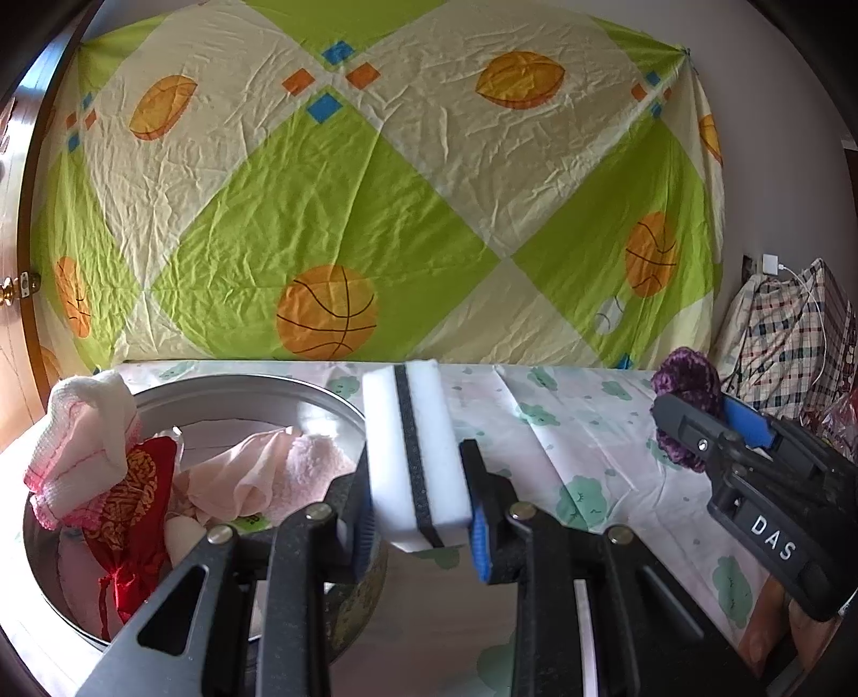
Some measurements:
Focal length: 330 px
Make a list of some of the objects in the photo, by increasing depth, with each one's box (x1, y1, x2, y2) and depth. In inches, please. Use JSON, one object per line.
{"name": "pink cloth", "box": [173, 429, 354, 524], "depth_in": 6.4}
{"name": "metal basin", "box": [23, 375, 387, 661], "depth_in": 10.6}

